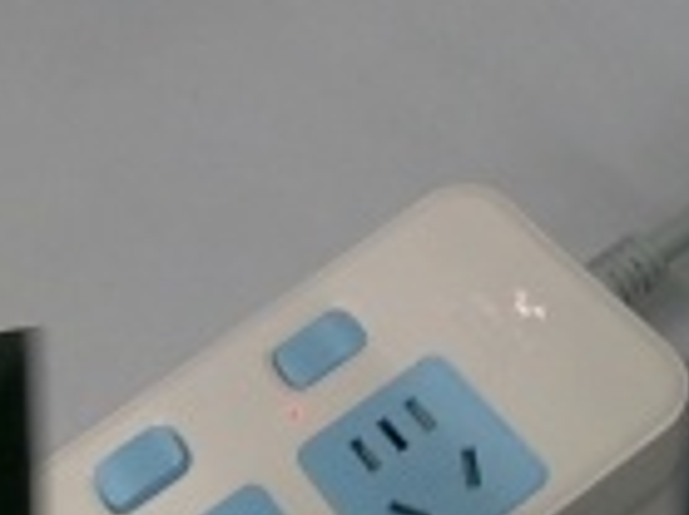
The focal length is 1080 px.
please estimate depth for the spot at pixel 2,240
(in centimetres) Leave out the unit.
28.6
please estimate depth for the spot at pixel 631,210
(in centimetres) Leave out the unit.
25.3
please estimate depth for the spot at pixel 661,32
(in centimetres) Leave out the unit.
28.2
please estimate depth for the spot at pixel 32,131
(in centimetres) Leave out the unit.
30.7
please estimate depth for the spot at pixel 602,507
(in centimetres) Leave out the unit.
19.9
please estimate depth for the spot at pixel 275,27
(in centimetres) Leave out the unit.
31.1
